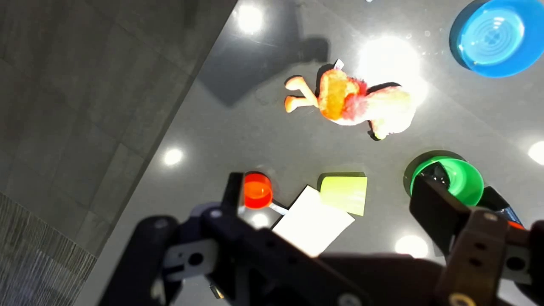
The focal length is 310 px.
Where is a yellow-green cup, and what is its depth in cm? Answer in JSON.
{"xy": [346, 191], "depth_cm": 60.1}
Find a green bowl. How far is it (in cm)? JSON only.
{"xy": [467, 180], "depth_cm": 57.7}
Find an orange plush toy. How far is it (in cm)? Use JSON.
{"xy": [336, 100], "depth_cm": 53.0}
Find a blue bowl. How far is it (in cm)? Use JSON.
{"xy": [493, 38], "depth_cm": 51.1}
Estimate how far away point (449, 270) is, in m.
0.078
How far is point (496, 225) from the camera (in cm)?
11.0
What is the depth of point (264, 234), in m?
0.096
